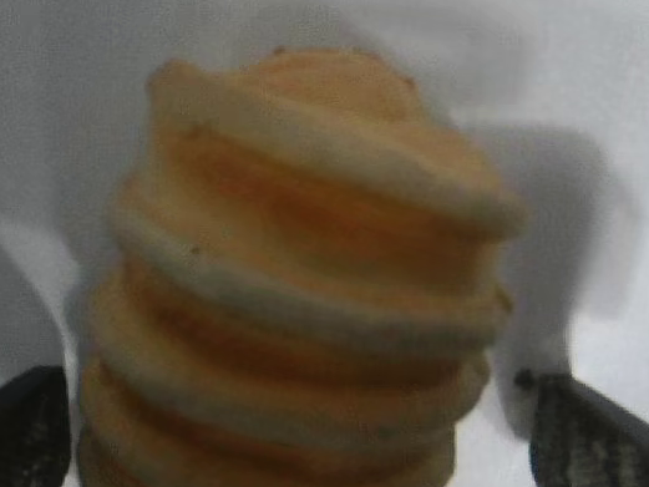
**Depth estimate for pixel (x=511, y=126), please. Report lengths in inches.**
4.4 inches

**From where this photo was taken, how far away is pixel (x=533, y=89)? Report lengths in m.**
0.109 metres

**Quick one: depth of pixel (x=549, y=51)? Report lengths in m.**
0.107 metres

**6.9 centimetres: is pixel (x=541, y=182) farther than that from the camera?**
yep

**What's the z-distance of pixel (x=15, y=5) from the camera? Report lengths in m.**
0.105 metres

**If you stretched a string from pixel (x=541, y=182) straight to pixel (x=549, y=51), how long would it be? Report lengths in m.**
0.022 metres

